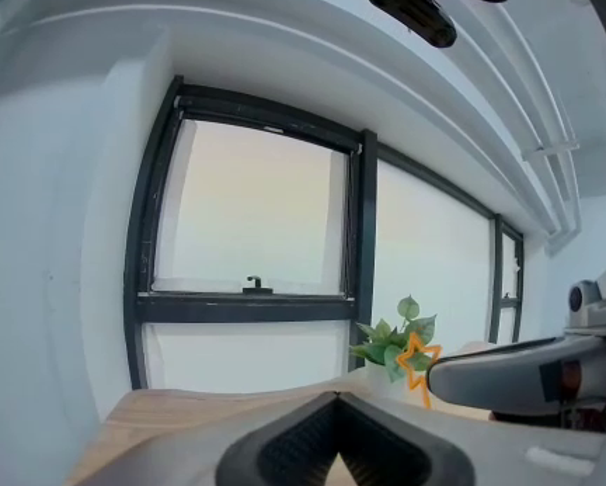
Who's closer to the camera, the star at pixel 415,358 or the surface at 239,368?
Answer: star at pixel 415,358
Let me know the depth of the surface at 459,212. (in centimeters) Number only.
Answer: 133.1
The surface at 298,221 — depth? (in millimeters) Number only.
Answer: 894
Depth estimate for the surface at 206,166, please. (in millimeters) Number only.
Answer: 794
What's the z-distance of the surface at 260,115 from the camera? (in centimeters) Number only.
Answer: 83.6
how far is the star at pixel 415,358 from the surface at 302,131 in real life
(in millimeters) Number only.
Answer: 916
